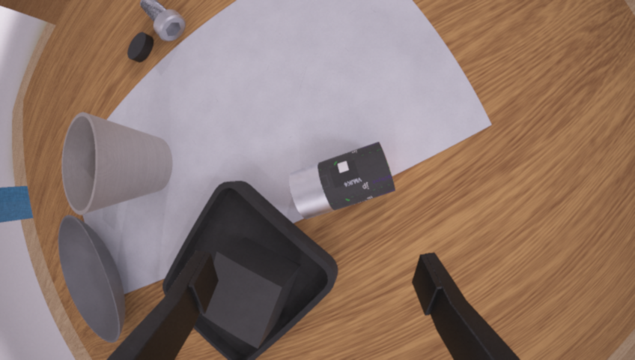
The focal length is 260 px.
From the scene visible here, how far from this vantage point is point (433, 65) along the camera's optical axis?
16.2 cm

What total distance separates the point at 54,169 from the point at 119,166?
385 mm

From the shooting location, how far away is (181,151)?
0.212 meters

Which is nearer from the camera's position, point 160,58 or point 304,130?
point 304,130

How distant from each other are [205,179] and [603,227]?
1.233 ft

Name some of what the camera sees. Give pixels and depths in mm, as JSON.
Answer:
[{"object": "bowl", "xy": [91, 278], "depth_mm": 263}, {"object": "battery", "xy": [341, 181], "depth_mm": 148}, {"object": "block", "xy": [250, 289], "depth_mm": 151}, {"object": "tray", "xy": [242, 223], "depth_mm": 196}, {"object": "bolt", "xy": [165, 21], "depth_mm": 184}, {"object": "cup", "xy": [117, 163], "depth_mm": 144}]

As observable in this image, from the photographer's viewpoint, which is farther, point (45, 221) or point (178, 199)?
point (45, 221)

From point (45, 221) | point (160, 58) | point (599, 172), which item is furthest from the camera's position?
point (45, 221)

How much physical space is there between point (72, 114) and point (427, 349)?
0.570m

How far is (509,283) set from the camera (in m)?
0.154

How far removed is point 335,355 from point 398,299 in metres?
0.079

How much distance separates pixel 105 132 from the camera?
136mm

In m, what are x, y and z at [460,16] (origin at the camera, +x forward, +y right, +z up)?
(0.155, 0.117, 0.132)

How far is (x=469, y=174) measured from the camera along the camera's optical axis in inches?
6.35

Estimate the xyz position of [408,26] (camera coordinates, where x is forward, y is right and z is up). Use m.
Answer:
(0.165, 0.070, 0.119)

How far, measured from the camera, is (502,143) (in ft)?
0.505

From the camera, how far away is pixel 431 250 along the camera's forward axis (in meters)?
0.169

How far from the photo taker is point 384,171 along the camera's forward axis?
14.2 centimetres
